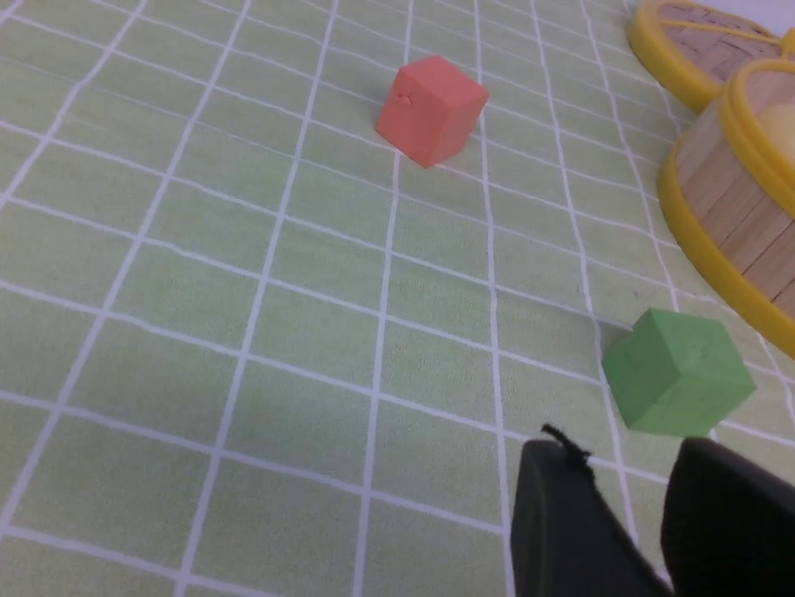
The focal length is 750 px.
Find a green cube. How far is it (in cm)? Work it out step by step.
Location: (679, 378)
Opposite edges: (617, 405), (731, 341)
Span in pixels = √((731 − 617)² + (405 − 341)²) = 131 px
Real span ≈ 4.9 cm
Distance from the camera = focal length × real span / span in pixels = 750 × 4.9 / 131 = 28.1 cm
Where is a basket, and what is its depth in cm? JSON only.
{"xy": [763, 229], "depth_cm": 35.5}
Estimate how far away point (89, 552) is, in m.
0.195
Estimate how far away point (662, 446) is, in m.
0.290
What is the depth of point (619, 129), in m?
0.469
